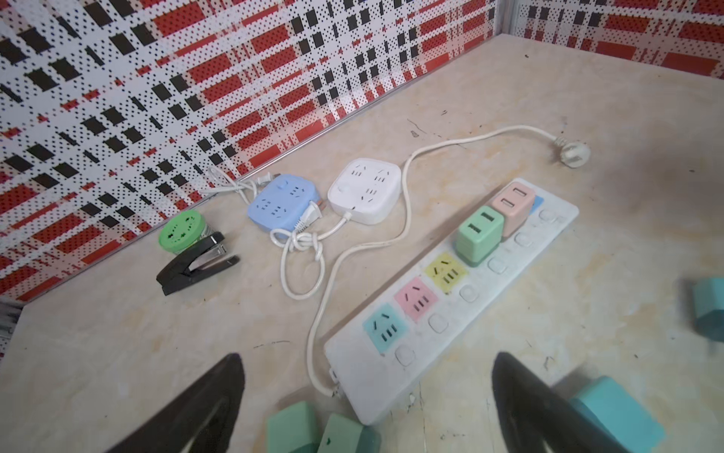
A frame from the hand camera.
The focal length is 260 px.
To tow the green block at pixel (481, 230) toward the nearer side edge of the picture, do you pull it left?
no

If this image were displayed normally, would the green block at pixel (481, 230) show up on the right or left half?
right

